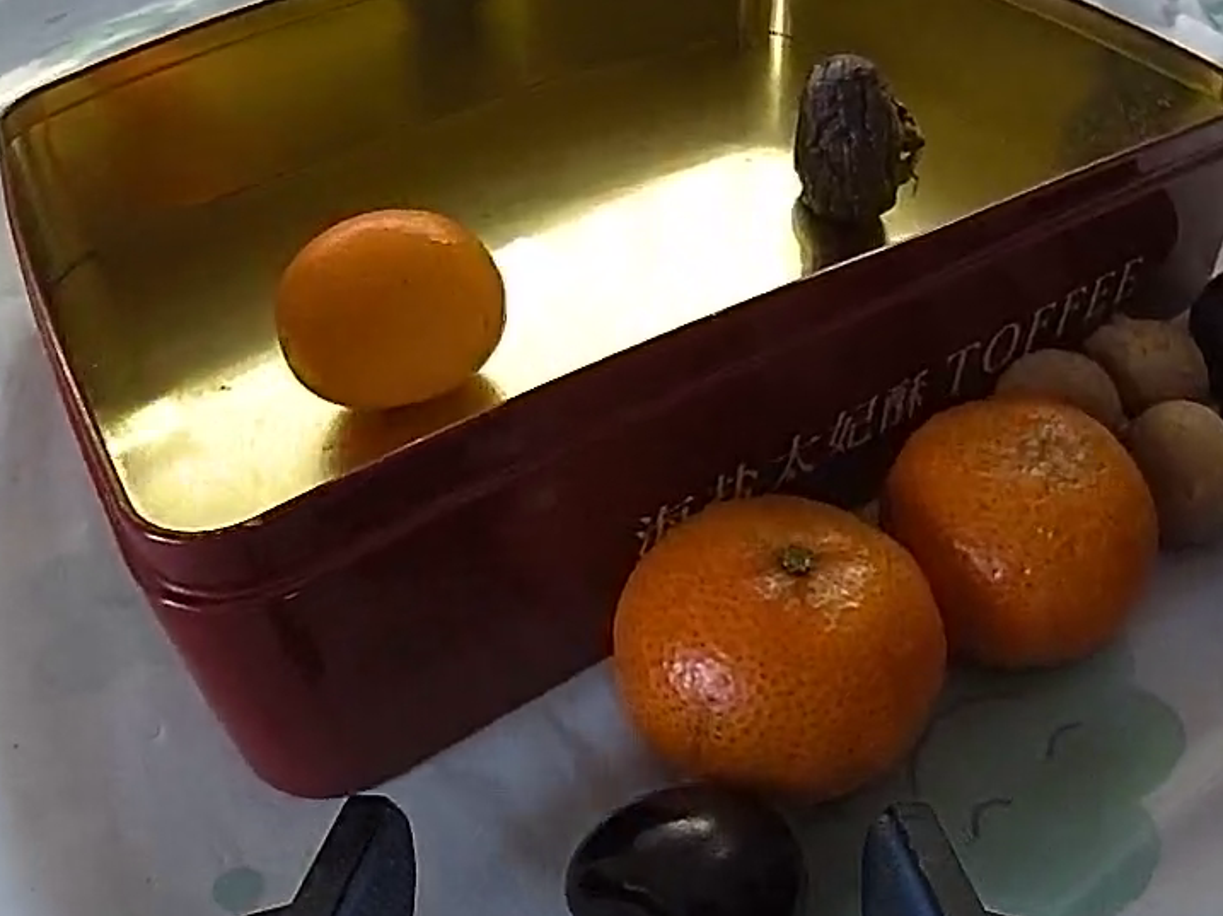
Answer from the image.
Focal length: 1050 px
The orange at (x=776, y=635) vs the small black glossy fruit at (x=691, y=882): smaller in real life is the small black glossy fruit.
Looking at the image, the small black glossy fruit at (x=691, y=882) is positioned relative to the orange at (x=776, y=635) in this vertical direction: down.
